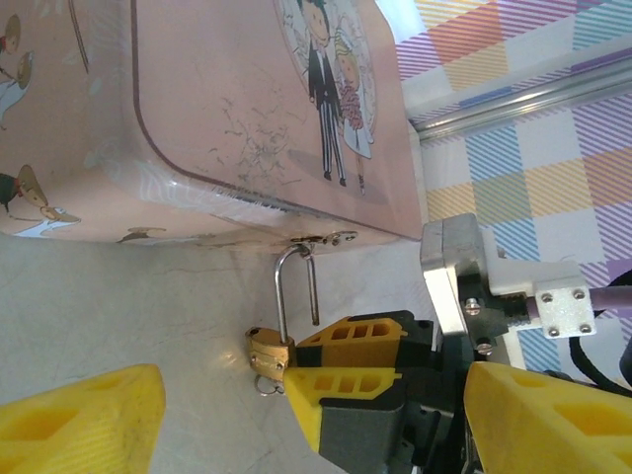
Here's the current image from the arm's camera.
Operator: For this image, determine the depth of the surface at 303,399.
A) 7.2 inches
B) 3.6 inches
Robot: A
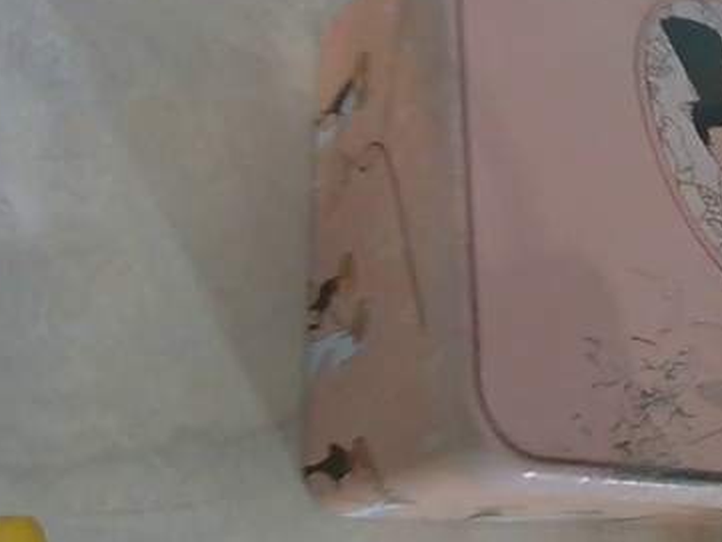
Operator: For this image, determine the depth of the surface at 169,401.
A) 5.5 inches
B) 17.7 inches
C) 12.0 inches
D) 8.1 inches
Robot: D
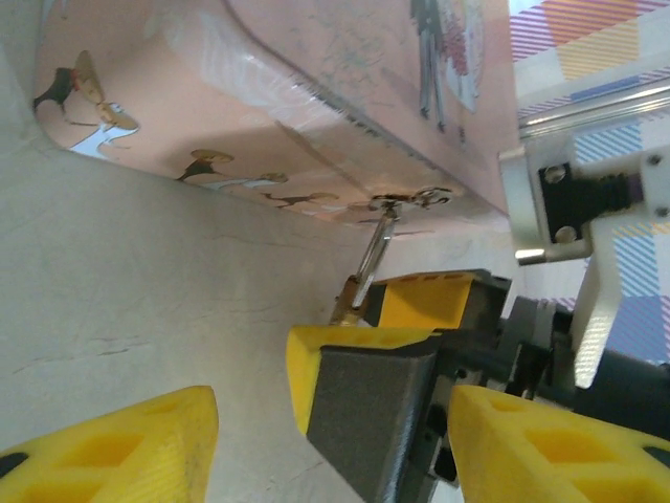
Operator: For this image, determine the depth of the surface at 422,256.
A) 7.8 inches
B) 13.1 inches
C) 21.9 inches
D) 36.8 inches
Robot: B
